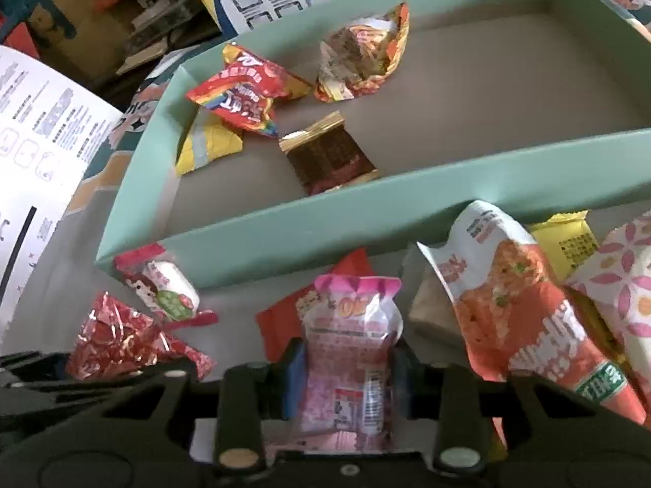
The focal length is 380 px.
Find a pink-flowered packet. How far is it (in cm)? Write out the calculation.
Position in the image: (352, 329)
Edge pixels: (346, 431), (355, 276)
Size in pixels = sqrt((355 - 346)^2 + (431 - 276)^2) = 155 px
Real size ≈ 5.8 cm
Distance = focal length * real size / size in pixels = 380 * 5.8 / 155 = 14.2 cm
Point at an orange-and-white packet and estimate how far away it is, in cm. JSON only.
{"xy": [517, 320], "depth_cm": 13.7}
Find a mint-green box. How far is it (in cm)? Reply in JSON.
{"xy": [567, 171], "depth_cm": 15.2}
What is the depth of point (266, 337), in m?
0.20
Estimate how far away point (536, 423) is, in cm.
6.1
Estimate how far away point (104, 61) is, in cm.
61.0
